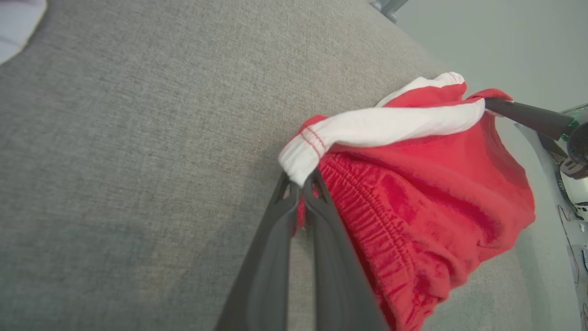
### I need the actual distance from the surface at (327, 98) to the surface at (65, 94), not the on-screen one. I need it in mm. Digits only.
131

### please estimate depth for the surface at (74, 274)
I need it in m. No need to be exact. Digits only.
0.07

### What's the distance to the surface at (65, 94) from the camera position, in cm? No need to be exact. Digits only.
8

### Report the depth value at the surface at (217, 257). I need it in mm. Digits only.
95

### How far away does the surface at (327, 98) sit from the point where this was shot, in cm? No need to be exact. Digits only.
15

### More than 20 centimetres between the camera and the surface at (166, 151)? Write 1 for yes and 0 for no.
0

